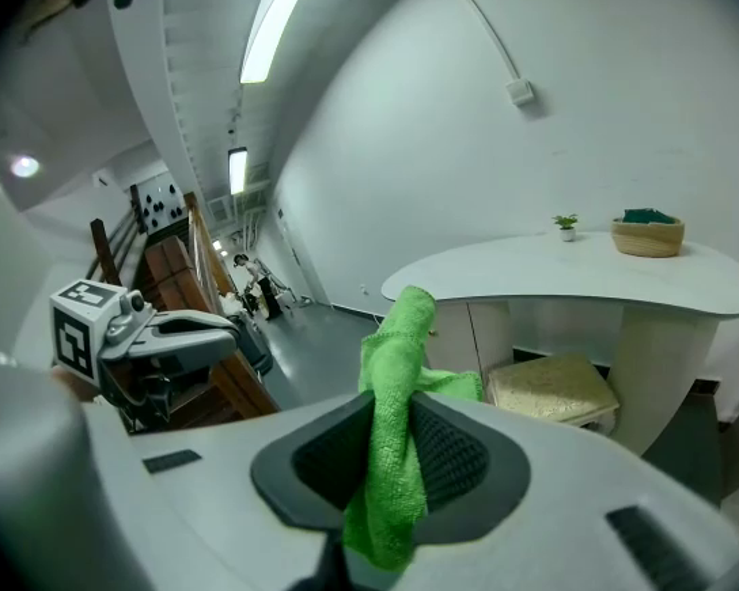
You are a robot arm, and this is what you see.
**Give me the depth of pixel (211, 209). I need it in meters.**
3.239 meters.

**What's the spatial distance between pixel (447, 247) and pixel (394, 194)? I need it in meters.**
0.513 meters.

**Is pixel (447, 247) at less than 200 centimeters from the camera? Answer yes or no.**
Yes.

